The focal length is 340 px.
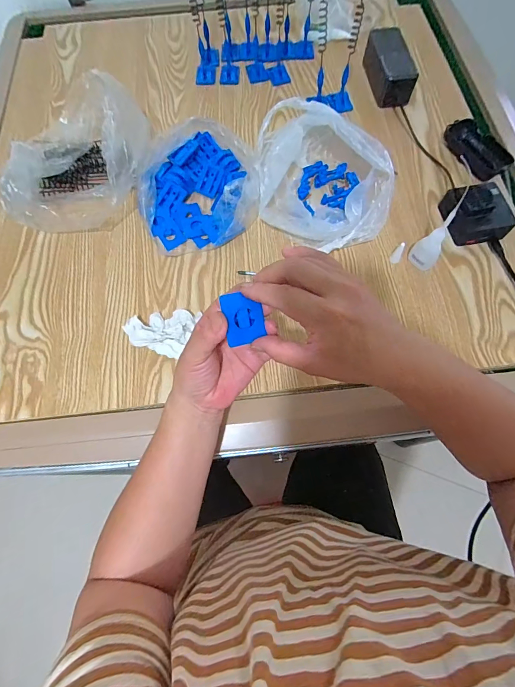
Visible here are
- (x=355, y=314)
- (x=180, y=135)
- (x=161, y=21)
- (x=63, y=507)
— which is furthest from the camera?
(x=63, y=507)

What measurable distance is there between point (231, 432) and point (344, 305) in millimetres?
461

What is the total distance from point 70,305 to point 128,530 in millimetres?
301

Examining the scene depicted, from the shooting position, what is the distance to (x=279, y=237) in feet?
1.629

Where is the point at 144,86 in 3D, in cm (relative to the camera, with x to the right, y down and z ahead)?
(-20.6, -46.9, 62.3)

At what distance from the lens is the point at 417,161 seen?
0.541 m

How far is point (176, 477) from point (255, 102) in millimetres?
621

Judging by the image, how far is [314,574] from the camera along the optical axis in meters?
0.304

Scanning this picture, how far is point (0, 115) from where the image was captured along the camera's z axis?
0.600m

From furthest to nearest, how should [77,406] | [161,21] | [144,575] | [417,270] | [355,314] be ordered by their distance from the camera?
[161,21] > [417,270] > [77,406] > [144,575] > [355,314]

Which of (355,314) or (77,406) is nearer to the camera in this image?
(355,314)

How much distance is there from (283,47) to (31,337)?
2.149 ft

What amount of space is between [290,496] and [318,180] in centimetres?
54.8

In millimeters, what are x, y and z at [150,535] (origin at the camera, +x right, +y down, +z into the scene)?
(-97, 174, 309)

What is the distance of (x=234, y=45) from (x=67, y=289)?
0.551 metres

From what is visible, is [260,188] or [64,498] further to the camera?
[64,498]

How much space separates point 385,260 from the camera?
0.480 meters

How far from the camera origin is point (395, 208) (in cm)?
50.9

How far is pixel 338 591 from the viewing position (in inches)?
10.63

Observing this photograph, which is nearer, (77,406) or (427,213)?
(77,406)

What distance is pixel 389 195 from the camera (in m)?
0.457

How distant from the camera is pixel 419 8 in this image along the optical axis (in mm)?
673

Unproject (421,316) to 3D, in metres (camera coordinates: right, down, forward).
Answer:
(0.215, -0.035, 0.448)
